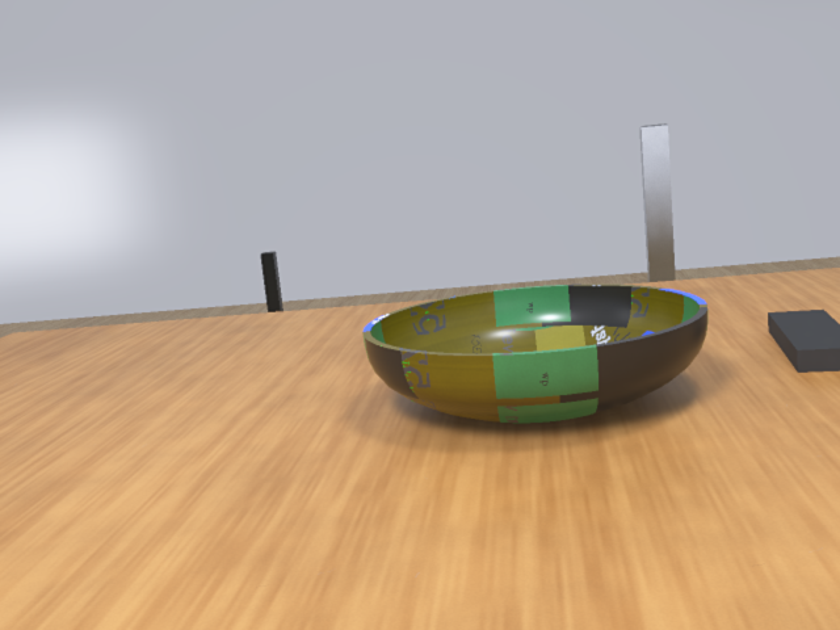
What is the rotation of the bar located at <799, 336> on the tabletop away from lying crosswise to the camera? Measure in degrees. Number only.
78
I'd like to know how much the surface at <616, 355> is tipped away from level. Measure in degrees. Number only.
87
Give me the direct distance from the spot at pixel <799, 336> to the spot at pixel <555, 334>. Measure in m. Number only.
0.130
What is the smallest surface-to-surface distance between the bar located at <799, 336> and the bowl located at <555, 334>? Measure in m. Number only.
0.051
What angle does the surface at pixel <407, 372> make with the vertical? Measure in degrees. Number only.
10
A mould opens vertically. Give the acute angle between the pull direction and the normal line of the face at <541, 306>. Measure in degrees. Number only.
77
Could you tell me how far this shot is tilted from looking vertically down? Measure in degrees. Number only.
80
